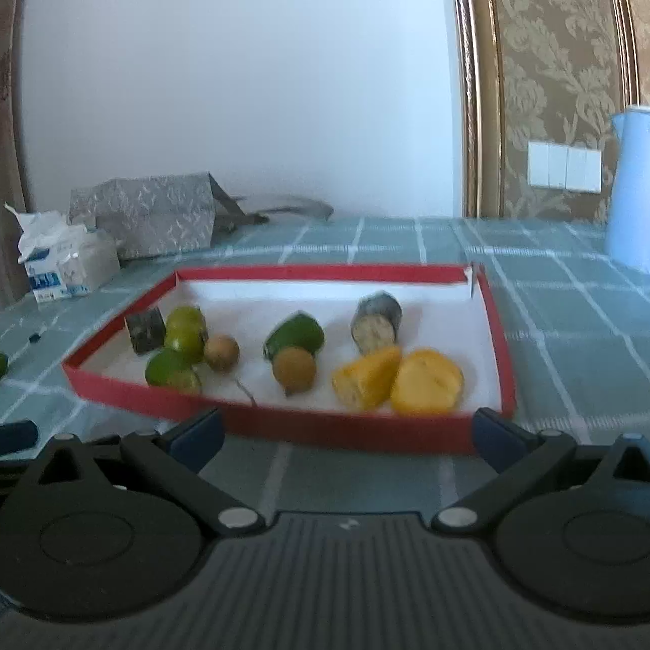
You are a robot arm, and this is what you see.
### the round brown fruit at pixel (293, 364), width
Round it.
It measures about 3 cm.

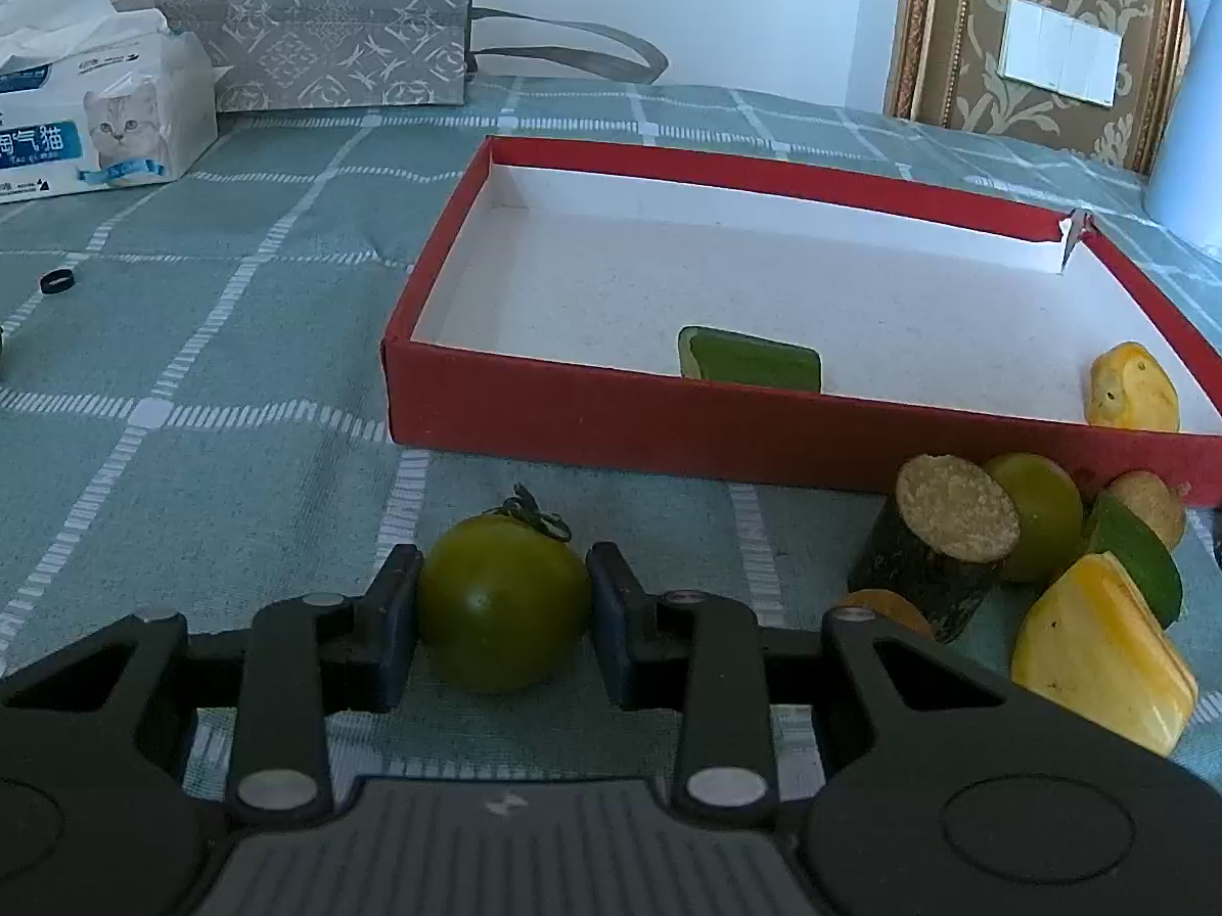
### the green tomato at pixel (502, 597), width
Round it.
It measures about 3 cm.

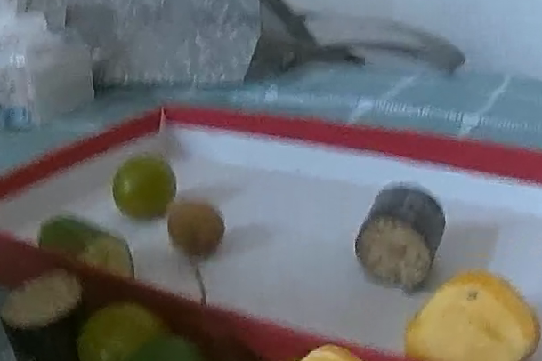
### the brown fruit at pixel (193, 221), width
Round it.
It measures about 3 cm.

